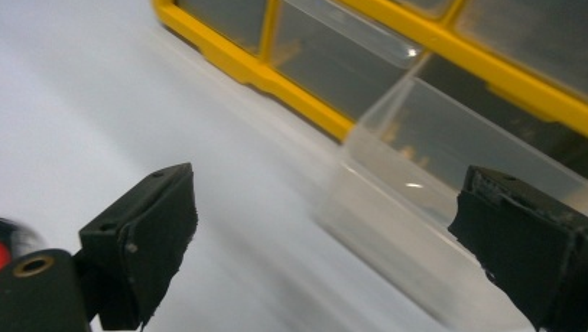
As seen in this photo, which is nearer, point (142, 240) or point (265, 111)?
point (142, 240)

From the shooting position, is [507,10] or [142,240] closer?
[142,240]

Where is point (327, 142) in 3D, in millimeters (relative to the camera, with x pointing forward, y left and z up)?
(276, -29, 21)

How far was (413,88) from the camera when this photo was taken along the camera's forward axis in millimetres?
210

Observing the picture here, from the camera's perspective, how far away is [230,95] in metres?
0.285

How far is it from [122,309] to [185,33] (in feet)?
0.976

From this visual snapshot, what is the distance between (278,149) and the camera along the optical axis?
10.17 inches

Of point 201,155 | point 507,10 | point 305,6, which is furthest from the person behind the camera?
point 201,155

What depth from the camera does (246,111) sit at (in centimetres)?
27.7

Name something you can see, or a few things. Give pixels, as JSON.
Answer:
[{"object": "clear drawer", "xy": [421, 179]}]

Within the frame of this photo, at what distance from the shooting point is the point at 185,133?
24.6 cm

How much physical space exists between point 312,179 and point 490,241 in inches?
6.72

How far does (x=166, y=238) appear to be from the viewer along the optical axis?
0.076 metres

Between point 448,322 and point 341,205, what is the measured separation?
0.331 feet

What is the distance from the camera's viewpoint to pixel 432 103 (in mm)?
210

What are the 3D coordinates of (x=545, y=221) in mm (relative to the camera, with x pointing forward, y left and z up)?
(65, -52, -12)

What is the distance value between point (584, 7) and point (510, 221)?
0.452 feet

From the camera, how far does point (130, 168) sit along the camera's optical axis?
21.6cm
